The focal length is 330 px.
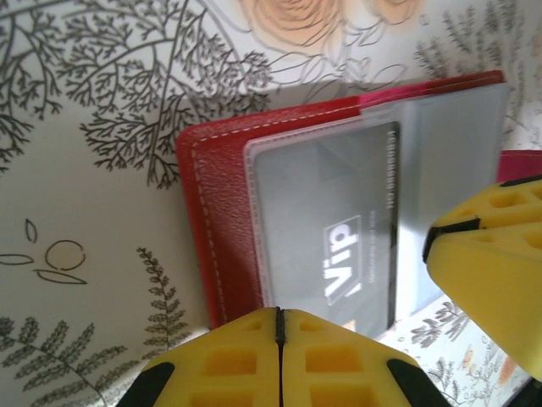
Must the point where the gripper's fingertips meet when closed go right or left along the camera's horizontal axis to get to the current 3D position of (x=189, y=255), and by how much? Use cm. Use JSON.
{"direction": "left", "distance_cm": 2.5}

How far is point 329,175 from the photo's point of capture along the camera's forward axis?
0.327 feet

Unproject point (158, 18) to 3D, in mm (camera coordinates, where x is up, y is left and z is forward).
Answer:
(40, 25, 71)

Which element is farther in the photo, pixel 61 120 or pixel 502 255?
pixel 502 255

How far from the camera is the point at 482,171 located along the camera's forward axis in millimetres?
152

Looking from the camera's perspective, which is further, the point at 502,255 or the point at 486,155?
the point at 486,155

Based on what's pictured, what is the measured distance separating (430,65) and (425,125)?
0.026 meters

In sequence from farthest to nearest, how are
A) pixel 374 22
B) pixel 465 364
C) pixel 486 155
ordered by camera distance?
pixel 465 364 → pixel 486 155 → pixel 374 22

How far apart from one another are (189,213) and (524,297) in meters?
0.089

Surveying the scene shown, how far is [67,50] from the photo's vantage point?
0.208ft

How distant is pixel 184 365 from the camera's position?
63 millimetres

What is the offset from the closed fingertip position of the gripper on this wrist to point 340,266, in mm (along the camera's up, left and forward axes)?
(13, -21, 18)

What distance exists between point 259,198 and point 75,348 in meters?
0.057

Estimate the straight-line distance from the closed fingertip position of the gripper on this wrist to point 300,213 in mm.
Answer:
32

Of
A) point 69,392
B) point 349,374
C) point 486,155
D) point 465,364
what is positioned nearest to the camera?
point 349,374

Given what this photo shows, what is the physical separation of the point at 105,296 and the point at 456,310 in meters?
0.196

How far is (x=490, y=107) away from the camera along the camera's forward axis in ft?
0.475

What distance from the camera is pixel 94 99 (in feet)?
0.223

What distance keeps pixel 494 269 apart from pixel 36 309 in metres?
0.114

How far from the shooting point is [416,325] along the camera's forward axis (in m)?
0.173

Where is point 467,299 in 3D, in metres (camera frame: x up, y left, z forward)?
(-0.029, -0.058, 0.099)

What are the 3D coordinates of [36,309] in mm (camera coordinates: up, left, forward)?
(-23, 52, 71)

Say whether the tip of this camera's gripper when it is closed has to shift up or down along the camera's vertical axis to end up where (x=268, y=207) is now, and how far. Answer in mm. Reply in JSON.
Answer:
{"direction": "up", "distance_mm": 33}

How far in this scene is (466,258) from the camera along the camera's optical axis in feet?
0.316

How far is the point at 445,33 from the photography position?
0.128 meters

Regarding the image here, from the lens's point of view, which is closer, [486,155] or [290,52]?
[290,52]

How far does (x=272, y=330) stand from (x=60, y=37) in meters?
0.075
